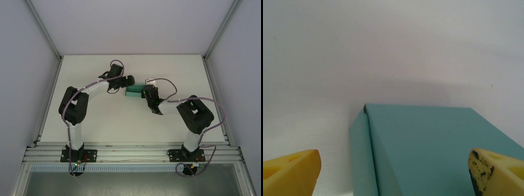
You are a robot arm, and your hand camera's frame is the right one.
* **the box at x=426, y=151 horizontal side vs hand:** right
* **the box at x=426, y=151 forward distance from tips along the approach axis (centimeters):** 1.4
